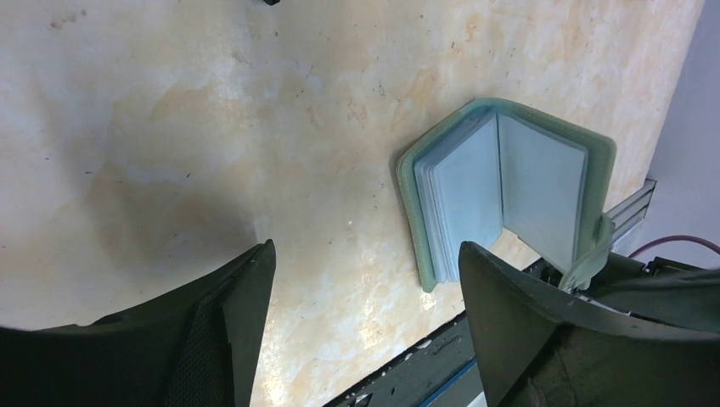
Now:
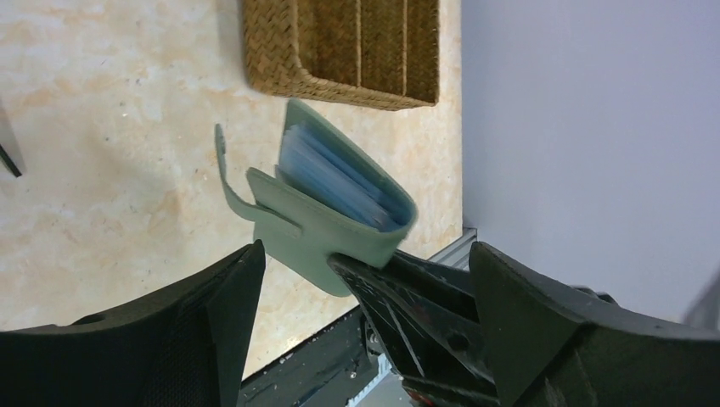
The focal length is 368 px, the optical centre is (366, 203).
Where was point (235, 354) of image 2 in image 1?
on the gripper
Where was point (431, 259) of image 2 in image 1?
[609, 212]
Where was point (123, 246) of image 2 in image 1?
[364, 144]
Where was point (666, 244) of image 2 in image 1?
out of view
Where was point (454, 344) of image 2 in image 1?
moved
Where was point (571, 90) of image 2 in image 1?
out of view
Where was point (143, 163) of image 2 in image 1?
[403, 18]
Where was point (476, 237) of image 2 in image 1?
[654, 191]
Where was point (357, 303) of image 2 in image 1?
[543, 253]
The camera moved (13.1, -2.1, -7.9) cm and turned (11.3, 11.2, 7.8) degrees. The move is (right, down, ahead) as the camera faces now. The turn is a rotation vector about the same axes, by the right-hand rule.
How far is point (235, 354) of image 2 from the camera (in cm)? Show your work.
In image 1: it moves with the camera, so can't triangulate
Estimated depth ≈ 11.5 cm
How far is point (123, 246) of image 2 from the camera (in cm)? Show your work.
In image 1: (364, 144)
Lens distortion: small
Without the rotation = (364, 144) rotated by (-11.3, -11.2, -7.8) degrees = (288, 222)
Parallax in x = 288 - 123 = 165 px
Pixels from centre = 288 - 366 = -78 px
Depth = (focal length * move right - pixels from centre * move ahead) / parallax = (368 * 13.1 - (-78) * (-7.9)) / 165 = (4820.8 - 616.2) / 165 = 4204.6 / 165 = 25.5 cm
